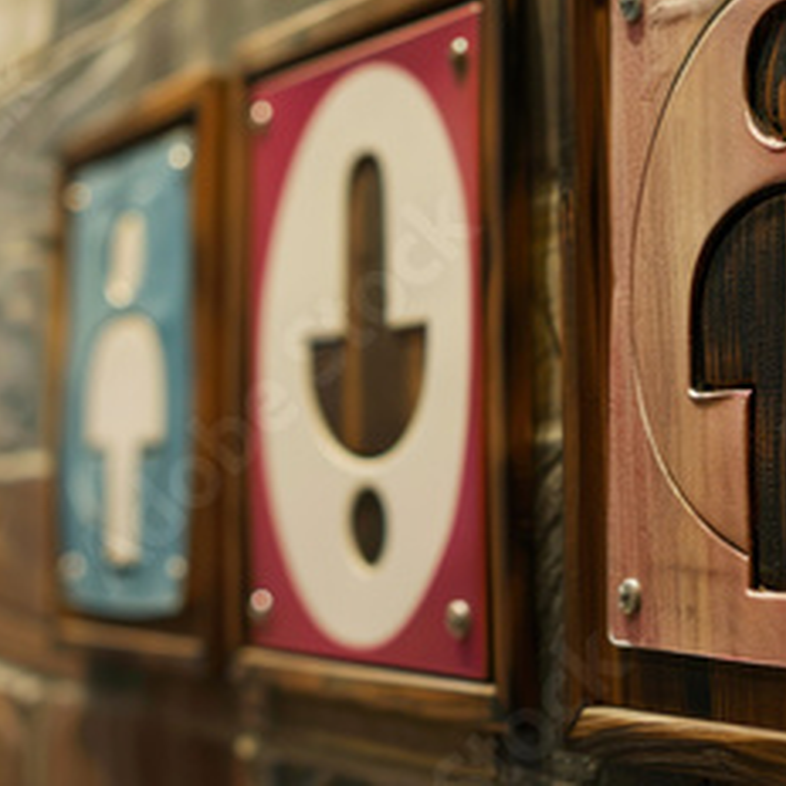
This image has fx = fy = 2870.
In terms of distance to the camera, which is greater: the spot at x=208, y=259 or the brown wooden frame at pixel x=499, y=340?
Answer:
The spot at x=208, y=259
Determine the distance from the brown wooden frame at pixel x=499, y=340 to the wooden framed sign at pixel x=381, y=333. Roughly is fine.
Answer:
8 cm
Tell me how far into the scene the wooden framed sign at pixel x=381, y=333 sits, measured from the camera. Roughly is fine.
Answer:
98 cm
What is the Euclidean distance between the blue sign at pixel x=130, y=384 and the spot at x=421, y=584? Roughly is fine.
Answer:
26 cm
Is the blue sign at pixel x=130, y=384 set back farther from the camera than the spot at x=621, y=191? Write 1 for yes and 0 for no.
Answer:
1
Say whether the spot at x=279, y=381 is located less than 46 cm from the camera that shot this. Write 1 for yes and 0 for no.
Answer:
0
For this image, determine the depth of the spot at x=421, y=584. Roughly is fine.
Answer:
95 cm
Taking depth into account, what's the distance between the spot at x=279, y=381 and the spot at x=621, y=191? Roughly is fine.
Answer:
22 cm
